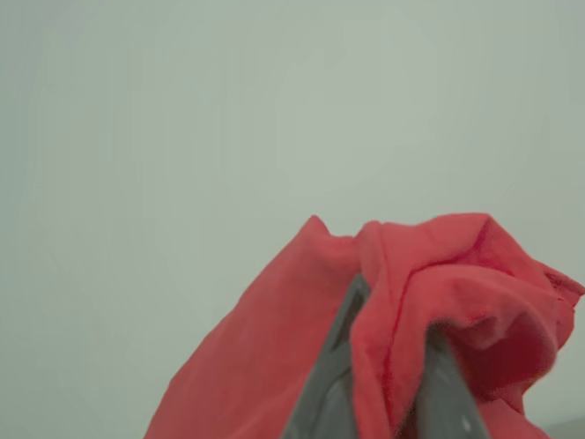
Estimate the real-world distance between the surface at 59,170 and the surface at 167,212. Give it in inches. Close to 4.8 in.
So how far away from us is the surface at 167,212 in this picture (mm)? It's roughly 569 mm from the lens.
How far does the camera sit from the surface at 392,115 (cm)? Approximately 59.7 cm.
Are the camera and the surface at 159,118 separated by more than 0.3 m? Yes.
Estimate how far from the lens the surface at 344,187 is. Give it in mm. It's about 599 mm away.
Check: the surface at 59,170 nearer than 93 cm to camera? Yes.
